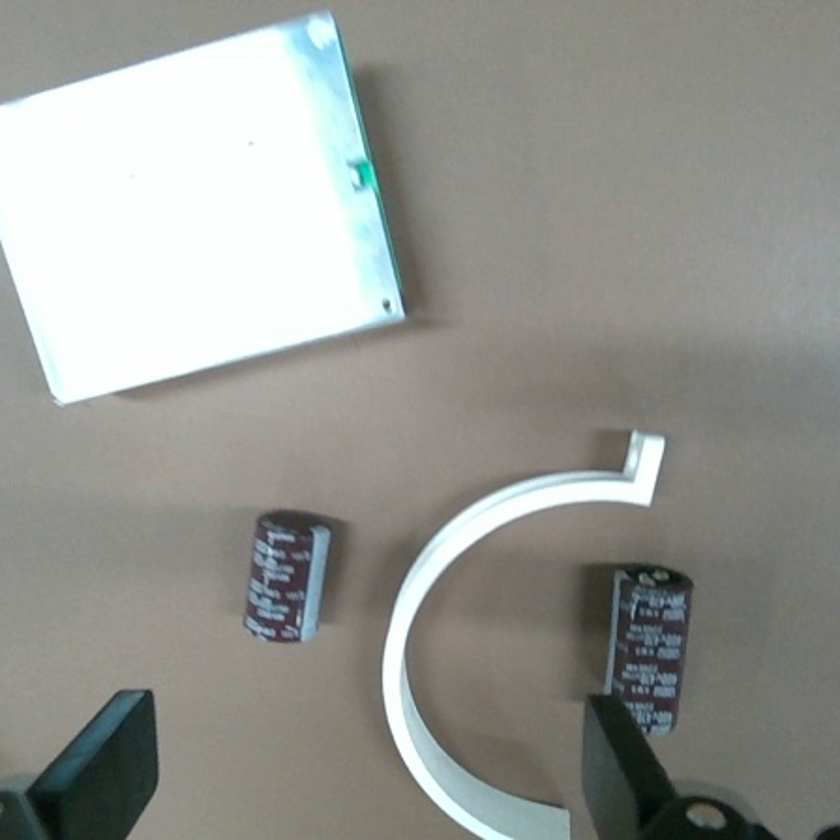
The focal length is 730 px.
the white curved bracket near x=531, y=829 forward separation from the gripper tips along the gripper's pointing direction = 0.13 m.
Wrist image vertical direction from the tool axis for the capacitor near x=289, y=552 = Up.
the capacitor near x=289, y=552 forward separation from the gripper tips along the gripper's pointing direction = 0.11 m.
the white curved bracket near x=531, y=829 left or right of hand = Right.
side offset from the gripper to the capacitor near x=289, y=552 = 0.04 m left.
